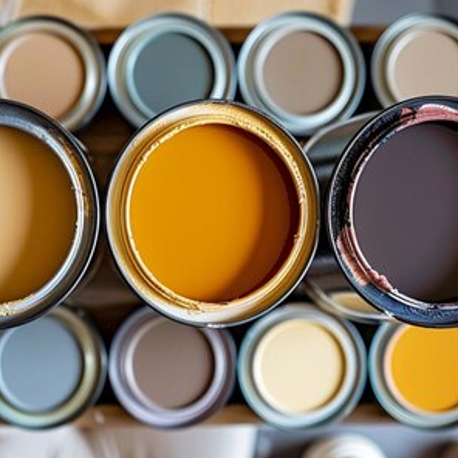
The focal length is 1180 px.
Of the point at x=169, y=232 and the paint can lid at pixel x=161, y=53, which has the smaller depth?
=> point at x=169, y=232
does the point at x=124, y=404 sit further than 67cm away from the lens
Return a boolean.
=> True
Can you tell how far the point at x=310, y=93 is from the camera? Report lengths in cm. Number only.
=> 103.6
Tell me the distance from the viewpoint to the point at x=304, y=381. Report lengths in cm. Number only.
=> 103.7
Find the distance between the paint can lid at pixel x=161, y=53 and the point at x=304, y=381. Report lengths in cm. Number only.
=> 31.6
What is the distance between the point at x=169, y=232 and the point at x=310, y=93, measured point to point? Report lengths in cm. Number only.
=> 26.8
